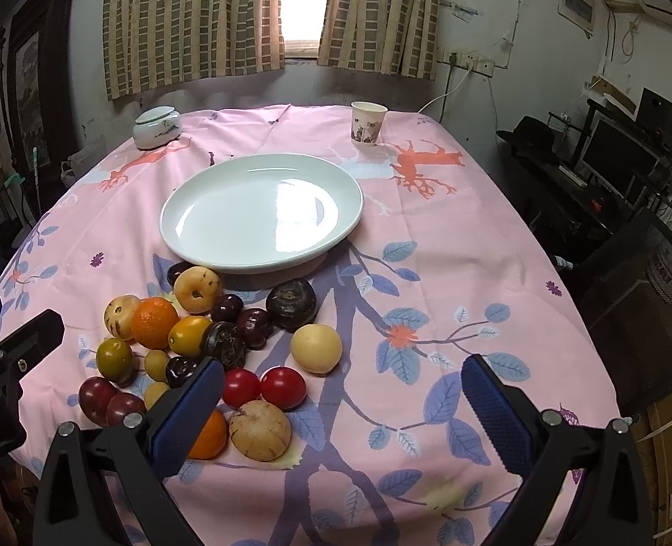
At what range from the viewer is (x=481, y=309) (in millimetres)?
260

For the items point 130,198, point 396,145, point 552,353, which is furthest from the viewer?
point 396,145

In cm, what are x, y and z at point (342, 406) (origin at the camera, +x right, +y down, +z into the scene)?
(0.5, 10.1, 19.8)

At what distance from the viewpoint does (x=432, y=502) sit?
0.424 feet

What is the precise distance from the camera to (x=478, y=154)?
1213mm

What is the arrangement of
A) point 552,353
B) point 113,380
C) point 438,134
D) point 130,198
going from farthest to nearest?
point 438,134 → point 130,198 → point 552,353 → point 113,380

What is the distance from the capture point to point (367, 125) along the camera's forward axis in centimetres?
49.9

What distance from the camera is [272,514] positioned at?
11.9cm

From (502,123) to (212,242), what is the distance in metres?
1.416

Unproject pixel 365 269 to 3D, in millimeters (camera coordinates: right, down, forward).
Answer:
(31, -4, 301)

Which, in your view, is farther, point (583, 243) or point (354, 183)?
point (583, 243)

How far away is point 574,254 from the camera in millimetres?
724

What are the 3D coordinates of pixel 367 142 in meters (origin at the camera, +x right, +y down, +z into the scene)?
(0.062, -0.264, 0.532)

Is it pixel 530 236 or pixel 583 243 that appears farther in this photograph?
pixel 583 243

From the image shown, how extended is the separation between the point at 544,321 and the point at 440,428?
0.567ft

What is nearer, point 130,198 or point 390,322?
point 390,322

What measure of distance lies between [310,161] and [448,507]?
0.442 metres

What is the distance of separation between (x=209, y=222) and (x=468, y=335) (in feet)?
1.060

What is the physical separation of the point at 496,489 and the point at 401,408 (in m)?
0.101

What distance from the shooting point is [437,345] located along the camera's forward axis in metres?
0.233

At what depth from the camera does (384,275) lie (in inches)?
11.64

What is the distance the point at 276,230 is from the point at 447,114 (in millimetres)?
1173

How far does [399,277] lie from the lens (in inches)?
11.56
